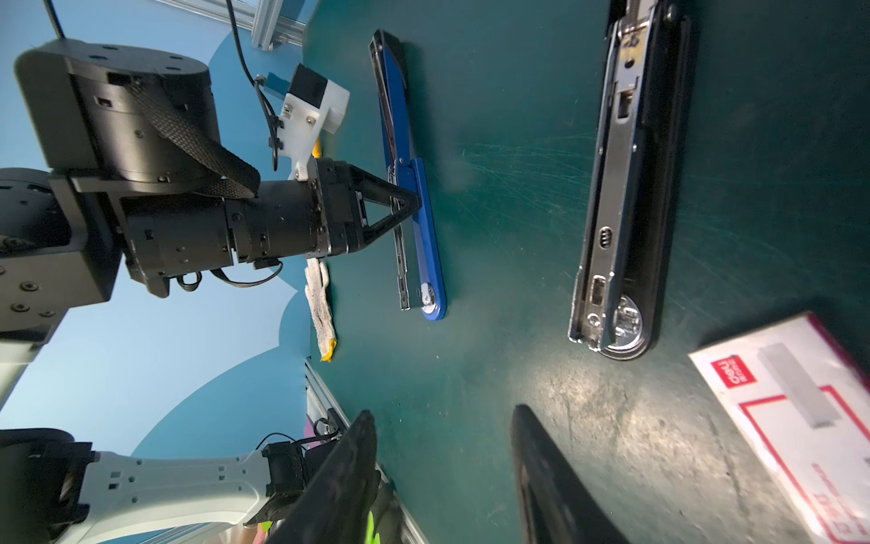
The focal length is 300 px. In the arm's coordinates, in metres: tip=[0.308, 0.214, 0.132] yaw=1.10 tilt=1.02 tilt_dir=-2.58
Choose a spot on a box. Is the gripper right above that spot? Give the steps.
Box: pixel (786, 382)
Going straight down, the gripper lands at: (608, 349)
Error right in the picture ≈ 0.063 m
Error up in the picture ≈ 0.005 m (measured parallel to the ground, though from here the point appears below the landing spot)
Picture right, in the arm's axes = (cos(yaw), sin(yaw)) = (cos(1.10), sin(1.10)) = (0.454, 0.891)
Picture up, in the arm's axes = (-sin(yaw), cos(yaw)) = (-0.891, 0.454)
Move = error right × picture right + error up × picture up = 0.063 × (0.454, 0.891) + 0.005 × (-0.891, 0.454) = (0.024, 0.058) m
Goal = tip + move = (0.308, 0.214) + (0.024, 0.058) = (0.332, 0.272) m
Distance to move = √(0.024² + 0.058²) = 0.063 m
Lined up (within 0.02 m)? 0.063 ≥ 0.02, so no
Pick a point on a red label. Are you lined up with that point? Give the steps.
Red label: pixel (732, 371)
Going straight down, the gripper lands at: (608, 349)
Error right in the picture ≈ 0.048 m
Error up in the picture ≈ 0.004 m
Picture right, in the arm's axes = (cos(yaw), sin(yaw)) = (cos(1.10), sin(1.10)) = (0.454, 0.891)
Picture up, in the arm's axes = (-sin(yaw), cos(yaw)) = (-0.891, 0.454)
Move = error right × picture right + error up × picture up = 0.048 × (0.454, 0.891) + 0.004 × (-0.891, 0.454) = (0.018, 0.045) m
Goal = tip + move = (0.308, 0.214) + (0.018, 0.045) = (0.326, 0.259) m
Distance to move = √(0.018² + 0.045²) = 0.048 m
Lined up (within 0.02 m)? 0.048 ≥ 0.02, so no
